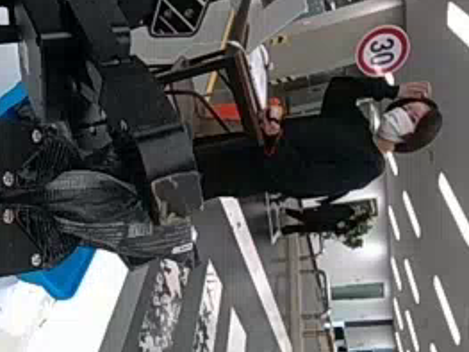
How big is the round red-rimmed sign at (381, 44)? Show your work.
Real size ≈ 39.8 cm
Endpoints: (376, 29), (390, 72)
Size in the image = sqrt((390 - 376)^2 + (72 - 29)^2) = 45 px
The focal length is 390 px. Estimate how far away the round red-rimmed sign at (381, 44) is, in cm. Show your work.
Distance from the camera = focal length * real size / size in the image = 390 * 39.8 / 45 = 344.9 cm
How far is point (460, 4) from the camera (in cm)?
434.0
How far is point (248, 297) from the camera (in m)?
4.648
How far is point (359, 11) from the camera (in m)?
5.903
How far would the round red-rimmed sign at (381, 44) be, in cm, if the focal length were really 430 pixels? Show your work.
Distance from the camera = focal length * real size / size in the image = 430 * 39.8 / 45 = 380.3 cm
